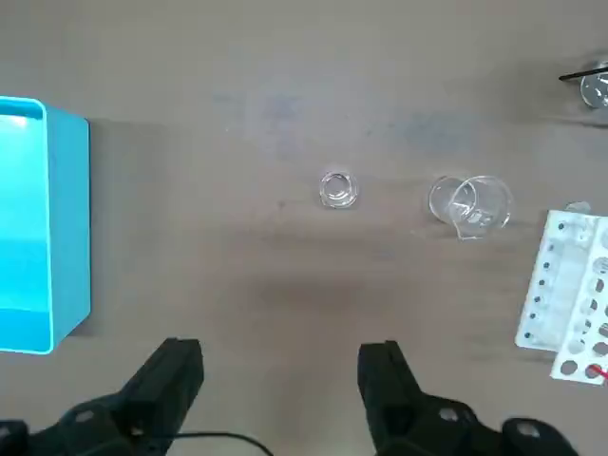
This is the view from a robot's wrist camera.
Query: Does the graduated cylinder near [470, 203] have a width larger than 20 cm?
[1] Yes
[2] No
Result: [2] No
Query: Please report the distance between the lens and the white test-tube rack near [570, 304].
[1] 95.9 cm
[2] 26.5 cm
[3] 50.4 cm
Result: [3] 50.4 cm
